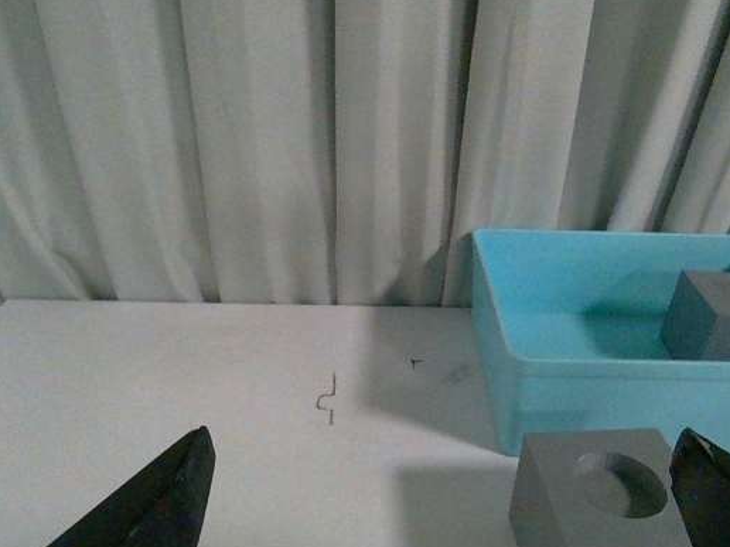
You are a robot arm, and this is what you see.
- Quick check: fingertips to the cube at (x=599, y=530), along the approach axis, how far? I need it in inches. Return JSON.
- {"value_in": 4.9}
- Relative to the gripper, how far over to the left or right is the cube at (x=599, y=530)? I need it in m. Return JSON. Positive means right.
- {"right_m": 0.108}
